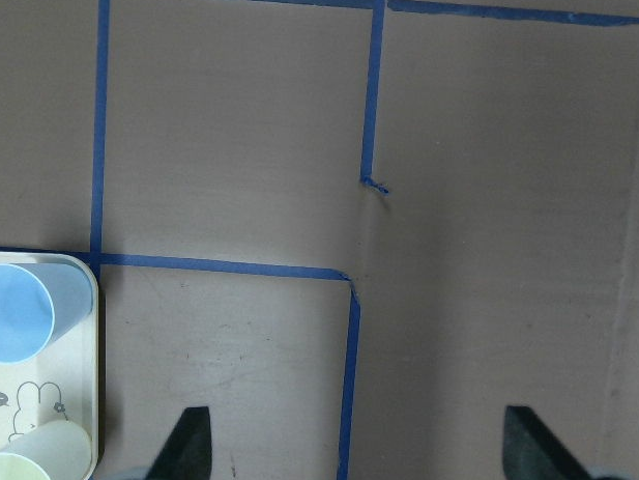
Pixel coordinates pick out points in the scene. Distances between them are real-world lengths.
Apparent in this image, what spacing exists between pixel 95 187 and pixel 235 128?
13.8 cm

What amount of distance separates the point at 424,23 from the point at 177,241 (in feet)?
0.957

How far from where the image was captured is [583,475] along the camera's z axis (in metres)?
0.111

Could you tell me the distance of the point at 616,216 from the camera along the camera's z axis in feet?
1.404

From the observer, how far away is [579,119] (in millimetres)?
421

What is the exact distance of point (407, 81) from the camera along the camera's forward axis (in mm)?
421

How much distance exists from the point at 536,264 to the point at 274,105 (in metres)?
0.277

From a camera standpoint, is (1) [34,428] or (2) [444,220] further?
(1) [34,428]

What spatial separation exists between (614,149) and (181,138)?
387 mm

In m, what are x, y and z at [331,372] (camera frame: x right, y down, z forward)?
(0.012, 0.123, 0.444)

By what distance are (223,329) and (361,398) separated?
144 mm

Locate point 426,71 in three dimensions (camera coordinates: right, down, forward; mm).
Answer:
(94, -149, 420)

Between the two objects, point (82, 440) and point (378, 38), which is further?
point (82, 440)

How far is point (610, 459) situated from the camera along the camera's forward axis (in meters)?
0.447

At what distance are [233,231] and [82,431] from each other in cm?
23.8

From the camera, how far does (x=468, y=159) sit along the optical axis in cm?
42.6

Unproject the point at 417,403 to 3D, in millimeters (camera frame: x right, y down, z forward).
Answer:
(92, 153, 445)

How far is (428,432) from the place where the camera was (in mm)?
448

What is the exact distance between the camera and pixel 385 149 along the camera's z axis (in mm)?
426

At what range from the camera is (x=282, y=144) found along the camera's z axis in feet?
1.404

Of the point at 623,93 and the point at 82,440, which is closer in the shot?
the point at 623,93
